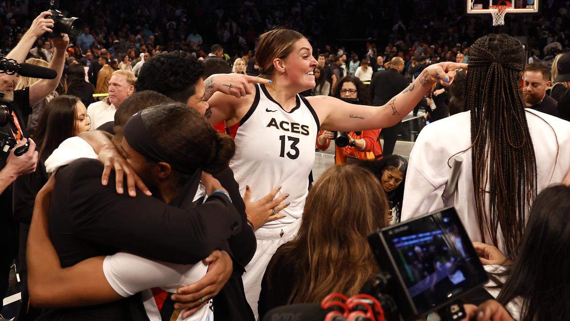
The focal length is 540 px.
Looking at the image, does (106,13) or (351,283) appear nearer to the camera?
(351,283)

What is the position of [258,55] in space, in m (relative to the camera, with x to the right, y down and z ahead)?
(-0.14, -0.55, 2.83)

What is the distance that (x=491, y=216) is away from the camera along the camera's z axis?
1.93 metres

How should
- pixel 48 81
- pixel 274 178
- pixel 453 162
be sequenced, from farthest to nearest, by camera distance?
pixel 48 81 > pixel 274 178 > pixel 453 162

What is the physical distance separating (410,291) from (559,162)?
4.12ft

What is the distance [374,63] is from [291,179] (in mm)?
13948

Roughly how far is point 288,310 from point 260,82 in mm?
1723

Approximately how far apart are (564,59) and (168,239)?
4333mm

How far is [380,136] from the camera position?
332 inches

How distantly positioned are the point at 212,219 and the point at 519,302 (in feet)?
2.60

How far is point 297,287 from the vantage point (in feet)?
5.80

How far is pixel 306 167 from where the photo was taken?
2.70 meters

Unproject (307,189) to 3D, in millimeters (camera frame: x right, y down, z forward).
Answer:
(124, 158, 2928)

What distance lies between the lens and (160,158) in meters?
1.36

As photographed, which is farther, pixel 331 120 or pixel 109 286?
pixel 331 120

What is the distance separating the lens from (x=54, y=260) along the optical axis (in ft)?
4.56

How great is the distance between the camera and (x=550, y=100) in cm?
483

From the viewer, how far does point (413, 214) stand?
6.53ft

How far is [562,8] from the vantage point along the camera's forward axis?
1948cm

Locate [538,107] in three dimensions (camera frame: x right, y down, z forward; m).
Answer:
(2.23, -0.47, 4.78)

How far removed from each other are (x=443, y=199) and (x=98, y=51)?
548 inches

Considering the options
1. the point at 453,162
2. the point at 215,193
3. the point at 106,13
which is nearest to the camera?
the point at 215,193

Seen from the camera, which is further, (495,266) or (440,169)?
(440,169)
